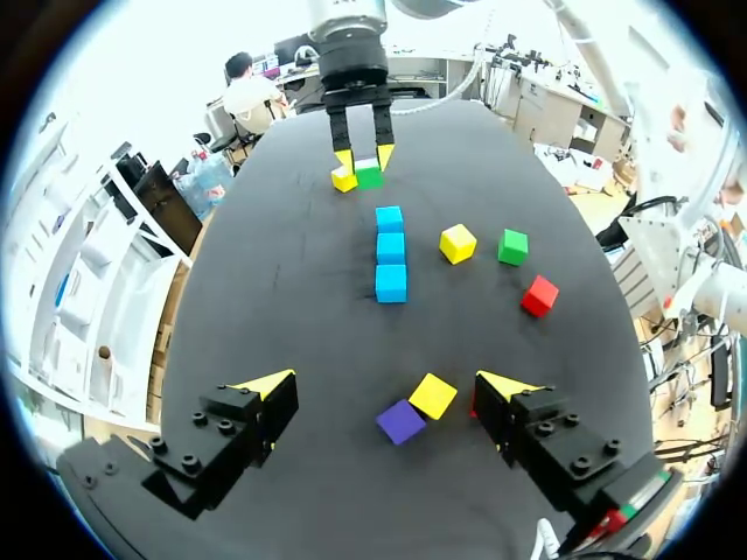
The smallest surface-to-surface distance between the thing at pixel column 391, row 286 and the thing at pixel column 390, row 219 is 0.056 m.
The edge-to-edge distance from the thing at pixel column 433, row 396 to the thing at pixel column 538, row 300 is 0.127 m.
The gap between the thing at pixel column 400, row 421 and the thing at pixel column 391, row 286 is 0.104 m.
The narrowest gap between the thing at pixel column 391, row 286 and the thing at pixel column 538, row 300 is 0.129 m.
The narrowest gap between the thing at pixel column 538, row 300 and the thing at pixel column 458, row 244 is 0.077 m.
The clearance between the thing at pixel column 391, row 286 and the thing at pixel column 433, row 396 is 0.084 m.
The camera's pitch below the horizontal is 58°.
